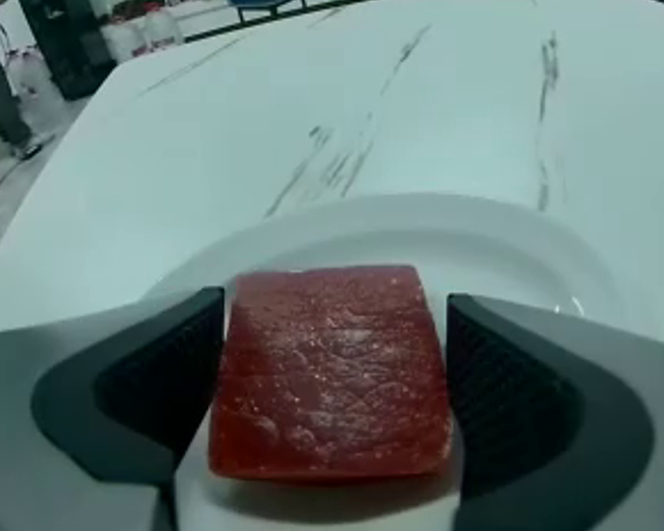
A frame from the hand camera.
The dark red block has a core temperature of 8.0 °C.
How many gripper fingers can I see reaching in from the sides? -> There are two gripper fingers in view.
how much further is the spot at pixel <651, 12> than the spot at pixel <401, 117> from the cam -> 3.7 cm farther.
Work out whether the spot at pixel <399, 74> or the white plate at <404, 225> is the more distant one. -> The spot at pixel <399, 74> sits farther back.
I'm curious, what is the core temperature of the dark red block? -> The dark red block's core temperature is 8.0 °C.
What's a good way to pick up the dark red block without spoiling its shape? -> Hold it by two opposite sides with gentle, even pressure, and lift it slowly in case it is soft.
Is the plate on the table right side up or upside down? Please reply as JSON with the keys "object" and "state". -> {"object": "plate", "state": "right side up"}
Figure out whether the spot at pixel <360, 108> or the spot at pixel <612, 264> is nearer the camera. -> The spot at pixel <612, 264> is nearer.
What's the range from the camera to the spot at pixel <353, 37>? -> The camera is 29.6 cm from the spot at pixel <353, 37>.
